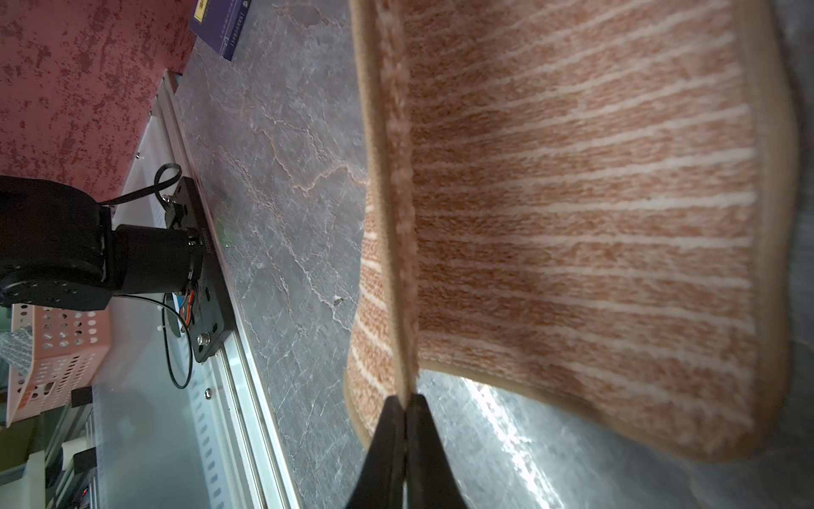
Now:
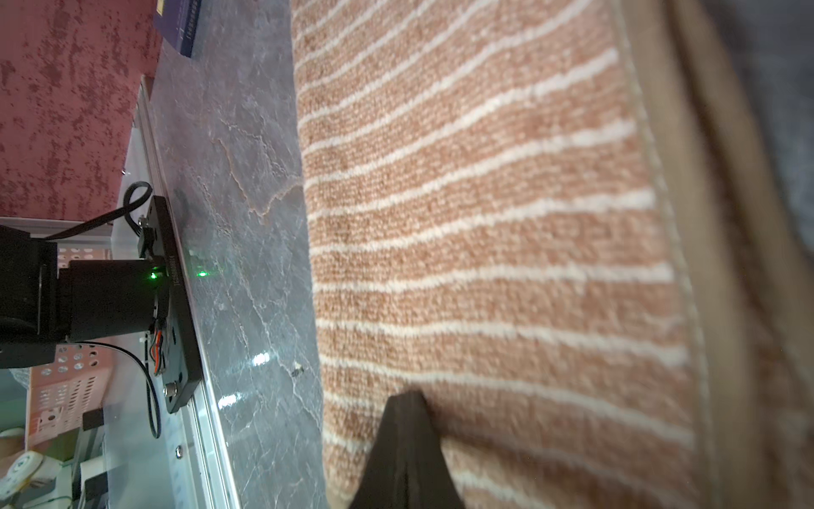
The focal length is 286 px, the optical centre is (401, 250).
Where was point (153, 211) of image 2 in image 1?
[183, 190]
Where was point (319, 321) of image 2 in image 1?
[361, 259]
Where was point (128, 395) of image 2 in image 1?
[132, 368]
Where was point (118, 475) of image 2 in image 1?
[110, 446]
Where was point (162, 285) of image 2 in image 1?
[197, 251]
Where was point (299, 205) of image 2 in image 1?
[343, 181]
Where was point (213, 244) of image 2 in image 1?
[252, 216]
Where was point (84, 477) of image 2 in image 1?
[69, 454]
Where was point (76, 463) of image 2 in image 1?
[54, 445]
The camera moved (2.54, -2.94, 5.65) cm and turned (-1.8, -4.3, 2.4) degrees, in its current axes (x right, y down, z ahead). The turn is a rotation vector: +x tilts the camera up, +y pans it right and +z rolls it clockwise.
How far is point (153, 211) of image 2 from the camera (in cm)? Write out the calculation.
Same point in image 1: (183, 190)
Lens distortion: small
Without the rotation = (183, 190) rotated by (1.8, 4.3, -2.4) degrees = (212, 192)
Parallax in x = 212 - 153 = 59 px
Pixels from centre = 212 - 401 = -189 px
Depth = (focal length × move right - pixels from centre × move ahead) / parallax = (286 × 2.54 - (-189) × 5.65) / 59 = (726.44 - (-1067.85)) / 59 = 1794.29 / 59 = 30.4 cm
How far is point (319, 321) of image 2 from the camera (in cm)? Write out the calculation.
Same point in image 1: (361, 259)
Lens distortion: small
Without the rotation = (361, 259) rotated by (1.8, 4.3, -2.4) degrees = (383, 251)
Parallax in y = 251 - 321 = -70 px
Pixels from centre = 251 - 250 = 1 px
Depth = (focal length × move down - pixels from centre × move ahead) / parallax = (286 × (-2.94) - 1 × 5.65) / (-70) = (-840.84 - 5.65) / (-70) = -846.49 / (-70) = 12.1 cm
